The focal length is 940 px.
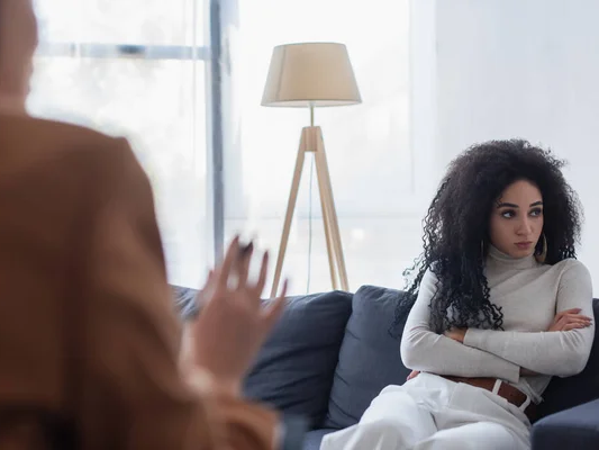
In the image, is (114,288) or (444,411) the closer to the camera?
(114,288)

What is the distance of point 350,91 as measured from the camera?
3.51m

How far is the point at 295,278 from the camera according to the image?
4.20 meters

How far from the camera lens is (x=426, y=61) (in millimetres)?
3866

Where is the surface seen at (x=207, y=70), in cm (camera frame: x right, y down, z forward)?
(-42, -71, 433)

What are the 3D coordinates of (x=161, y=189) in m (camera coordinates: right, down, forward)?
(-0.63, -0.16, 4.28)

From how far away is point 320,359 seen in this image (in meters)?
3.01

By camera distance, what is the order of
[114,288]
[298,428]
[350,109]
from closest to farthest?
[114,288] → [298,428] → [350,109]

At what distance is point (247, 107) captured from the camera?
4306mm

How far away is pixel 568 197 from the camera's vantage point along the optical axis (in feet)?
8.82

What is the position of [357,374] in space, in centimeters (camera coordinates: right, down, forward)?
(18, 45, 287)

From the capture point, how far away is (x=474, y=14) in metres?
3.62

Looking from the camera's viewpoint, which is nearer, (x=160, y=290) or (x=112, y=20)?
(x=160, y=290)

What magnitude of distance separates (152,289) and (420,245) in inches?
135

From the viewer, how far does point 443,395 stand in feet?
8.09

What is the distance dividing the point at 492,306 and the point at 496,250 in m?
0.19

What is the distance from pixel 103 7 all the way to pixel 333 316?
2001 millimetres

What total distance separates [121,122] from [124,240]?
3782 millimetres

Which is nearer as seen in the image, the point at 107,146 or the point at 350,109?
the point at 107,146

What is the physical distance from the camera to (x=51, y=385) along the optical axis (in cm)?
56

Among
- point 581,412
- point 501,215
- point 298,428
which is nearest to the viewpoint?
point 298,428

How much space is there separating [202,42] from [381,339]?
6.53ft

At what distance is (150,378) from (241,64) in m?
3.82
